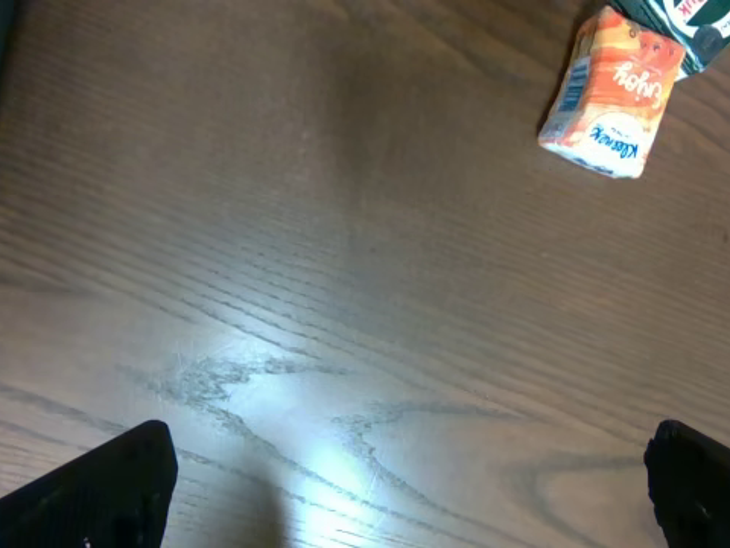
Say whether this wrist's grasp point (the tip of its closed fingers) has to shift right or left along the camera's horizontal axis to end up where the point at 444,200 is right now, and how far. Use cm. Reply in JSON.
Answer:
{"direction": "right", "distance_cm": 3.8}

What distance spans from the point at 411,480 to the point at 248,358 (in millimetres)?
122

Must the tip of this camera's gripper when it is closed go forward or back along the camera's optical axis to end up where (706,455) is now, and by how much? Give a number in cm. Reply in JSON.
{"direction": "back", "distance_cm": 2.2}

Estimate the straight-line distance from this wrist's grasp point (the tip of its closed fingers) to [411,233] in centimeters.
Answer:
19.1

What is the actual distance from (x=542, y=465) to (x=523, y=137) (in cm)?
20.1

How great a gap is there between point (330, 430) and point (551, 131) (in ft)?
0.680

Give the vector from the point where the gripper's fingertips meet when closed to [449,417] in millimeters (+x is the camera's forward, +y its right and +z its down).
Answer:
(198, 44, 52)

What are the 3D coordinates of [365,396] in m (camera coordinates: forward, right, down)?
(0.287, 0.001, 0.071)

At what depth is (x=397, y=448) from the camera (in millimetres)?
293

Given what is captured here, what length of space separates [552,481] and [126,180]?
30.4cm

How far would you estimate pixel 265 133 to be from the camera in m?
0.264

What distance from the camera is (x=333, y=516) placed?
29.6cm

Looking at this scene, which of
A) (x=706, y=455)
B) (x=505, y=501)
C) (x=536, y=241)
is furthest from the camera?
(x=505, y=501)

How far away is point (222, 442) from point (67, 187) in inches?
6.17

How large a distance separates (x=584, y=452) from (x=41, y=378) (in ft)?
1.040

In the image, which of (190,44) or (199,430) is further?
(199,430)

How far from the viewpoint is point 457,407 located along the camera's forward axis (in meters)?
0.293

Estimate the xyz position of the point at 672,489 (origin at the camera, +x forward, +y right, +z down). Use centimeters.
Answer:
(8.2, 5.4, 3.8)

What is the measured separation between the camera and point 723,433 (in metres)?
0.309

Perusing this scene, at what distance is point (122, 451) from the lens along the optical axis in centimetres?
8.2

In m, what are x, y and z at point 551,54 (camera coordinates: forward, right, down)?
(0.268, 0.105, -0.123)

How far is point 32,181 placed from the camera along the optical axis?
0.259m

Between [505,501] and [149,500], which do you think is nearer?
[149,500]

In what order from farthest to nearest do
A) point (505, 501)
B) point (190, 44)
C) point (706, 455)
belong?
point (505, 501), point (190, 44), point (706, 455)

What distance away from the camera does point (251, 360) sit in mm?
279

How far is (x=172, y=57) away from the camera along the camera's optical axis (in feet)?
0.840

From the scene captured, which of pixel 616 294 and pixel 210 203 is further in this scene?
pixel 616 294
